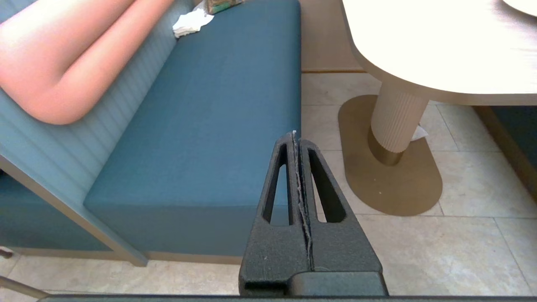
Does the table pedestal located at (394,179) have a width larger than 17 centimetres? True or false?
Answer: true
